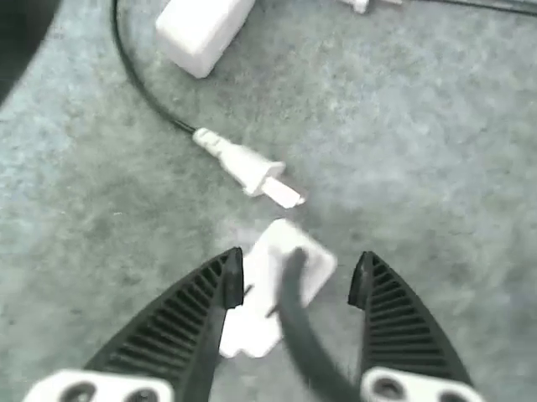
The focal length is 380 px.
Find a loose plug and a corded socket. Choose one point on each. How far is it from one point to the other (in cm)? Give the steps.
Loose plug: pixel (244, 167), depth ~ 16.8 cm
Corded socket: pixel (312, 266), depth ~ 16.2 cm
Offset in the image plane ~ 5.2 cm
Depth offset = 16.8 - 16.2 = 0.6 cm
Straight-line distance = sqrt(offset in the image plane**2 + depth offset**2) = sqrt(5.2**2 + 0.6**2) = 5.2 cm
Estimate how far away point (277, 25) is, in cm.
18.4
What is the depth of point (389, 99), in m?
0.17
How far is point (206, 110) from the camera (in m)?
0.18
